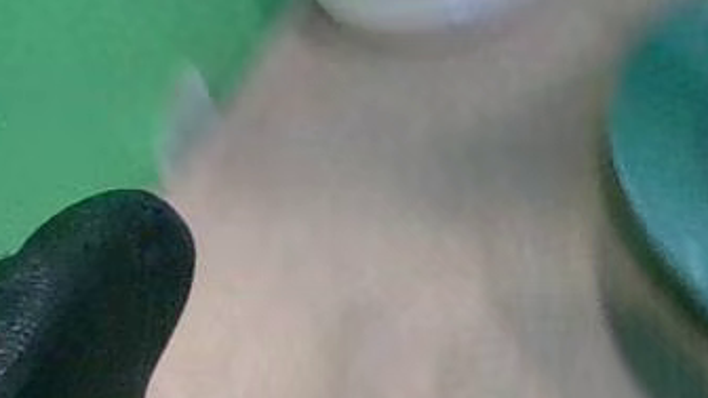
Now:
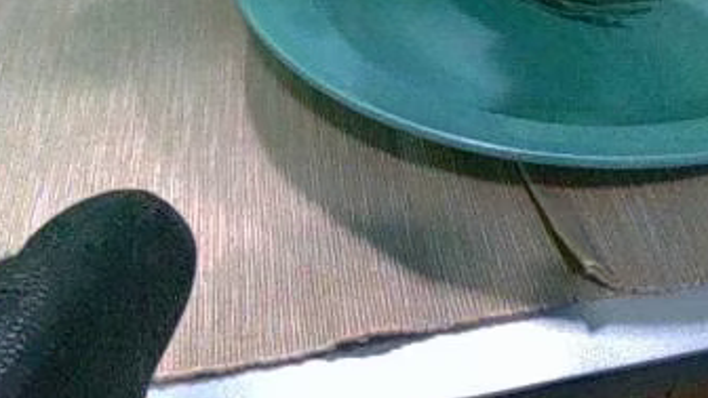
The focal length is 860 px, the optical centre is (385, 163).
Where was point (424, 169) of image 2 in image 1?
out of view
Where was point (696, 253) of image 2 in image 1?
out of view
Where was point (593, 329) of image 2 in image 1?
out of view
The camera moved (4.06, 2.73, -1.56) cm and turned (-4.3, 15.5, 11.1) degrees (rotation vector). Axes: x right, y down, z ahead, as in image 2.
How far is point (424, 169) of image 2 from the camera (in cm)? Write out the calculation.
Match in image 1: out of view, so can't triangulate
Depth by eye ≈ 24.4 cm
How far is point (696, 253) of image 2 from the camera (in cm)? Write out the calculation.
Match in image 1: out of view, so can't triangulate
Depth by eye ≈ 21.7 cm
